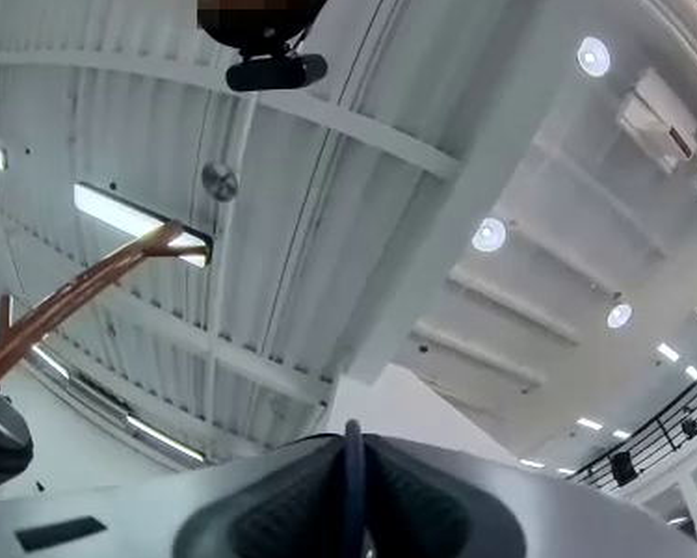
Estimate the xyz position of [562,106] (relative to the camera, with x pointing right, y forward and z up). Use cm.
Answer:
(320.3, 329.7, 266.8)

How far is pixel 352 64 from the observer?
120.8 cm

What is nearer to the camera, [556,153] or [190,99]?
[190,99]

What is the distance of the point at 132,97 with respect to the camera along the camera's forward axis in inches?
56.16

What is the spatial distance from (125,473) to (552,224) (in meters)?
8.15

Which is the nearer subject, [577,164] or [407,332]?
[407,332]

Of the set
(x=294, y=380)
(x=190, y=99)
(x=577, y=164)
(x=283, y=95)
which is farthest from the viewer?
(x=577, y=164)

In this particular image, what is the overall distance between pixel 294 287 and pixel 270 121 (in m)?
1.05

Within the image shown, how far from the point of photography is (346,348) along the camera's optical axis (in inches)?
82.11

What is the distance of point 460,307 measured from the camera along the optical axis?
551.8 centimetres

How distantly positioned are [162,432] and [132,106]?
3.92 metres

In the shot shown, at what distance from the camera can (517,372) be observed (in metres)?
5.93

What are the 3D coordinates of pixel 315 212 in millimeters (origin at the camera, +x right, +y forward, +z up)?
(-196, 1631, 389)

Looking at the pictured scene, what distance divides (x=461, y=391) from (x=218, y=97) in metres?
7.32

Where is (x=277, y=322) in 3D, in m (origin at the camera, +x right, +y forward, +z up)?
(-0.543, 2.099, -0.331)

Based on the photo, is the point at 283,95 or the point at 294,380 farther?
the point at 294,380

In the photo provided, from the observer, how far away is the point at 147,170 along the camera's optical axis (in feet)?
5.47

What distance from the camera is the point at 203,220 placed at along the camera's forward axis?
5.847 feet

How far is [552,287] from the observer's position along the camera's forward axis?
4876 millimetres

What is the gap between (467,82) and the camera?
45.40 inches

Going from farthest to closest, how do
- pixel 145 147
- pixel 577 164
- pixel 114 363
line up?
pixel 577 164
pixel 114 363
pixel 145 147

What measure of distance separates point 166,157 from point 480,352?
6.47 metres

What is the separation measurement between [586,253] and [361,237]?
514.9 cm
